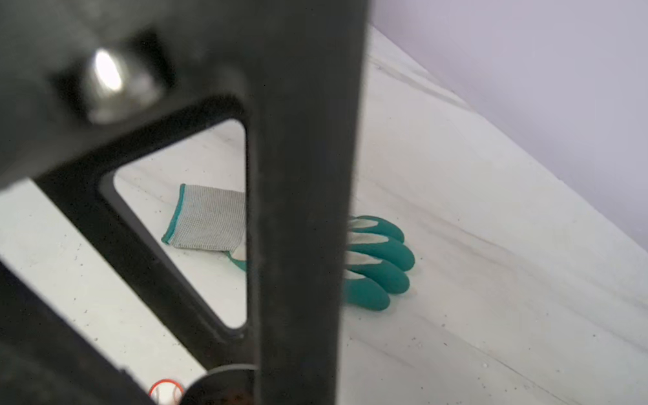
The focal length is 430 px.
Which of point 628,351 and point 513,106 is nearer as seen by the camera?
point 628,351

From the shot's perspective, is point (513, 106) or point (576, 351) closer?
point (576, 351)

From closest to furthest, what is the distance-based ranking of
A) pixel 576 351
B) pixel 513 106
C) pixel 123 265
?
pixel 123 265
pixel 576 351
pixel 513 106

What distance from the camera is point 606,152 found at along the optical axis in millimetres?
583

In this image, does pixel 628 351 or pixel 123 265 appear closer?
pixel 123 265

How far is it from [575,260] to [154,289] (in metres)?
0.505

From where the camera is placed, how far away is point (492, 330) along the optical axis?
1.362 ft

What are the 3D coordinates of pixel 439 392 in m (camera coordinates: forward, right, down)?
(0.359, 0.086, 0.140)

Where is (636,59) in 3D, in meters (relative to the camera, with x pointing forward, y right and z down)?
(0.547, 0.319, -0.139)

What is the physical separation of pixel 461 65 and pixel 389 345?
46.6cm

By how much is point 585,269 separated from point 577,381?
0.135 m

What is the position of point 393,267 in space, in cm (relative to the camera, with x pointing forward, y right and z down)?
(40.1, 5.7, 5.4)

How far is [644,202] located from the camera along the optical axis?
22.14 inches

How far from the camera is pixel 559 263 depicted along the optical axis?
0.499 meters

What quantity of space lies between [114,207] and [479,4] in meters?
0.677

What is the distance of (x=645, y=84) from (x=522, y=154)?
0.129 meters

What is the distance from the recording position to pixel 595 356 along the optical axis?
428 millimetres

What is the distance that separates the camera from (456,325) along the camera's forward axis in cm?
40.7

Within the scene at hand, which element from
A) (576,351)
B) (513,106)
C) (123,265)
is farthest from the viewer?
(513,106)

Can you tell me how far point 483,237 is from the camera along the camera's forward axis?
1.625 feet

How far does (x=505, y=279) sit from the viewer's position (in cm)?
46.3

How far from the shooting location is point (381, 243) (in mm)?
414

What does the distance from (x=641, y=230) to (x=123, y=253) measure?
617mm
